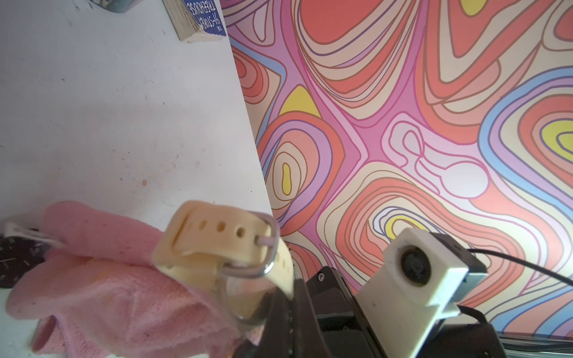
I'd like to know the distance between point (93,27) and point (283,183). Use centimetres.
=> 47.6 cm
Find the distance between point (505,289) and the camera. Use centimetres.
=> 50.9 cm
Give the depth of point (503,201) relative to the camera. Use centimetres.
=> 44.8 cm
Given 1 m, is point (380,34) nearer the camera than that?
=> yes
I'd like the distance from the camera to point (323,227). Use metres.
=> 0.608 m
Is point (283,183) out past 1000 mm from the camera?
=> no
